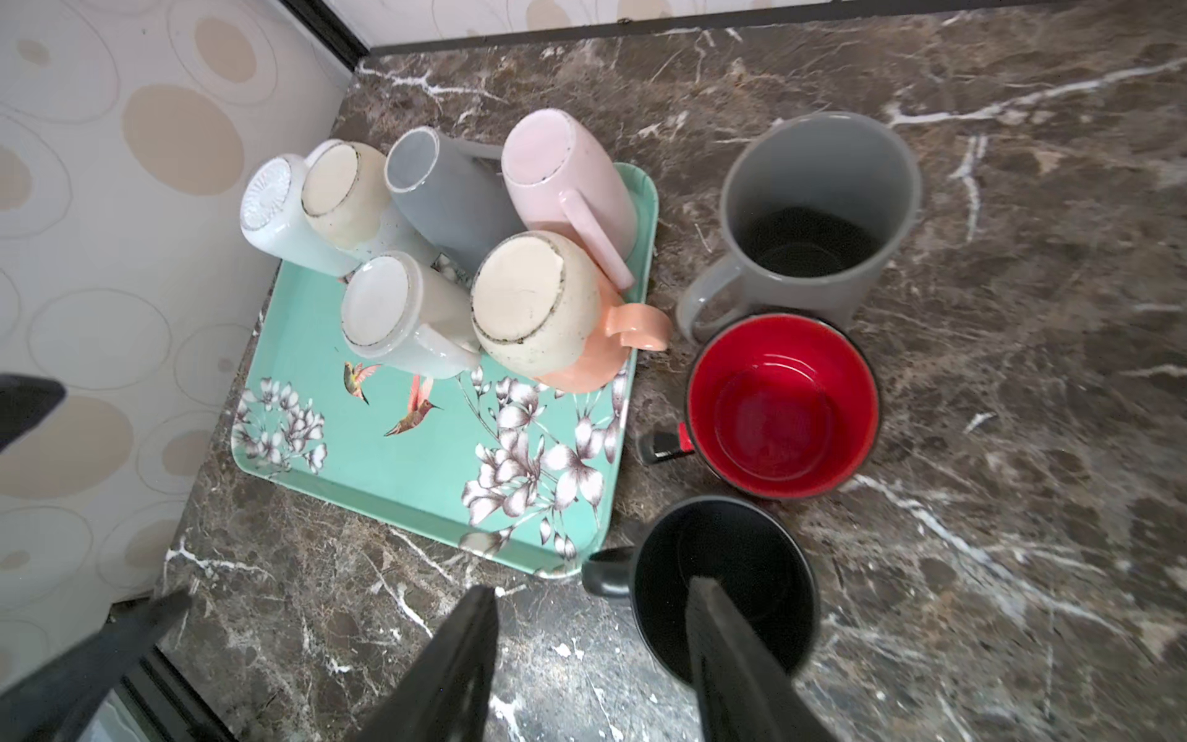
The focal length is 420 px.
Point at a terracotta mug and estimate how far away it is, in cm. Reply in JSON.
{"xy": [558, 328], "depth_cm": 24.2}
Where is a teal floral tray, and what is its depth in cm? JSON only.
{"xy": [488, 470], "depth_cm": 34.5}
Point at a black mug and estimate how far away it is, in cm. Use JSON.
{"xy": [714, 537], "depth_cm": 26.5}
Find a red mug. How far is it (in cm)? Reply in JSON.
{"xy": [781, 403], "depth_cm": 27.4}
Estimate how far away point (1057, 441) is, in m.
0.22
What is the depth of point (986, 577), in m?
0.22
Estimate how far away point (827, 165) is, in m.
0.21
